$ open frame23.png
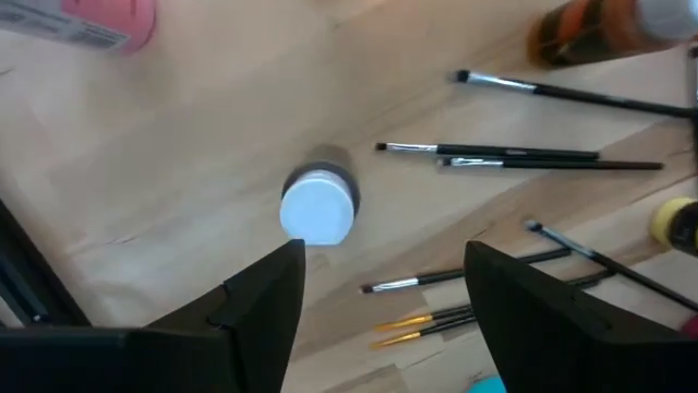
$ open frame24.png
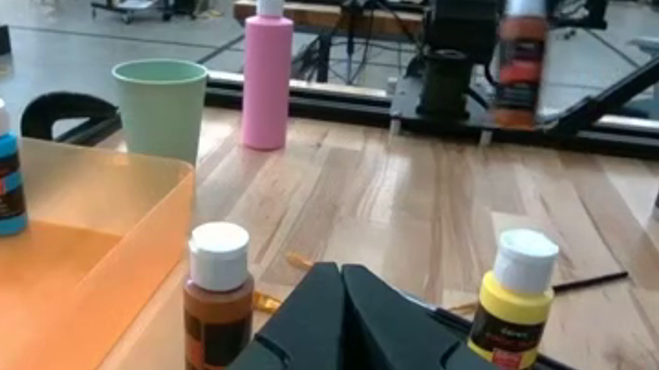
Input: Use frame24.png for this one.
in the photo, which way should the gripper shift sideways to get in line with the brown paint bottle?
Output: Left
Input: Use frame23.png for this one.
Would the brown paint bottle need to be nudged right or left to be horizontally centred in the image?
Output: Left
